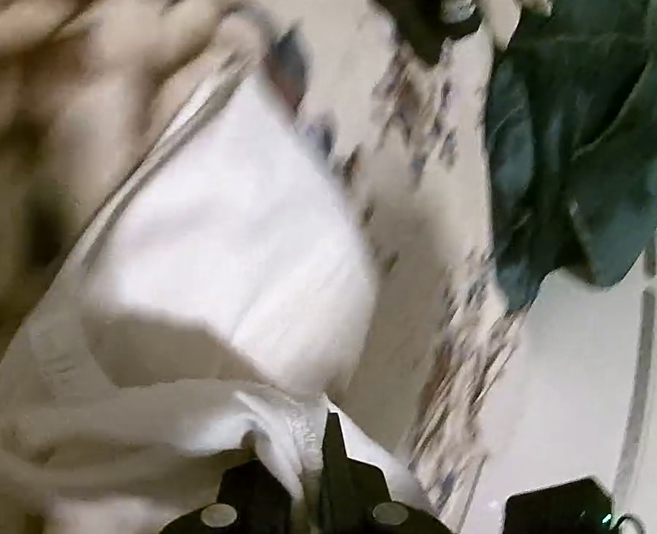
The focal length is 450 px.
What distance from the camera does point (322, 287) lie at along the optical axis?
34.3 centimetres

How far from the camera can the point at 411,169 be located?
1.516 ft

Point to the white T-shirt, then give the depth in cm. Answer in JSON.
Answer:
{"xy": [235, 249], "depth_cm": 26.3}

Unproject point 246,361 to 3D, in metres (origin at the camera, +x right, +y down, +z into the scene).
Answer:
(-0.049, 0.056, 0.266)

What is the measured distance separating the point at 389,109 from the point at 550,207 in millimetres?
499

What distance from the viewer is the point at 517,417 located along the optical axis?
93.3 centimetres

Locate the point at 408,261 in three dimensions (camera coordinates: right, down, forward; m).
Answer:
(0.084, -0.007, 0.471)

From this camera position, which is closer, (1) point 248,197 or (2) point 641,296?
(1) point 248,197

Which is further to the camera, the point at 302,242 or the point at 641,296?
the point at 641,296

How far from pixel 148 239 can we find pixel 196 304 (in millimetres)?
47

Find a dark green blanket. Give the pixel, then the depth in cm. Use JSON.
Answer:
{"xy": [580, 102], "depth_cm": 70.3}

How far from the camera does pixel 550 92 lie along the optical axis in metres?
0.665

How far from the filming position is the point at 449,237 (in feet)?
1.840

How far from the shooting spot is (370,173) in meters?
0.397

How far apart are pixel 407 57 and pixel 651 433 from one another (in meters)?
0.953

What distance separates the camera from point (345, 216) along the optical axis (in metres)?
0.367

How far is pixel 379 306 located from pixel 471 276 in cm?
28.1

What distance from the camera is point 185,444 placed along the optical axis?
103 mm

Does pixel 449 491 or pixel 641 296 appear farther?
pixel 641 296
